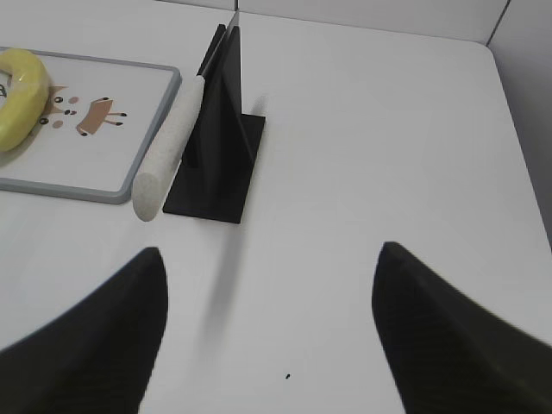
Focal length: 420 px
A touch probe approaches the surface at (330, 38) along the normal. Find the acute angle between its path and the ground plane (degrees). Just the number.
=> 90
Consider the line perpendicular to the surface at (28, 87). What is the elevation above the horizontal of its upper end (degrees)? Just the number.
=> 85
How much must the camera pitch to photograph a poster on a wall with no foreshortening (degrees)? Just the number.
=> 54
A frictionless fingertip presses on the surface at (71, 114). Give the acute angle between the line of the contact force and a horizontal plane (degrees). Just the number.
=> 90
